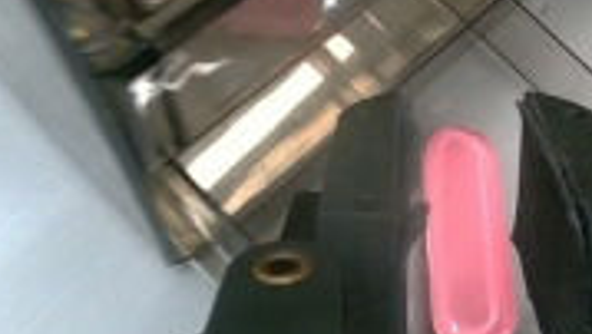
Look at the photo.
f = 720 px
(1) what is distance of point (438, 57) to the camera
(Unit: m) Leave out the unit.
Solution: 0.158
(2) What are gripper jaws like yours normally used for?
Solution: They are used for grasping and holding objects.
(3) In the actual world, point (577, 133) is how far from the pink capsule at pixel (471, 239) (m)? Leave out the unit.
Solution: 0.041
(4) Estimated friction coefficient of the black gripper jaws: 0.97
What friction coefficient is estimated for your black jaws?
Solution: It is 0.97.
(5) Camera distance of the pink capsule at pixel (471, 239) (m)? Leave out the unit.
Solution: 0.122
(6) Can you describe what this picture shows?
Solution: A close-up view looks past a black gripper with a rounded, elongated pink object between its jaws, while a shiny, reflective structure fills the upper left over pale surfaces.
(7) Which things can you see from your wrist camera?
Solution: I can see black gripper jaws, an elongated pink object, a shiny reflective structure and a pale surface with dark lines.
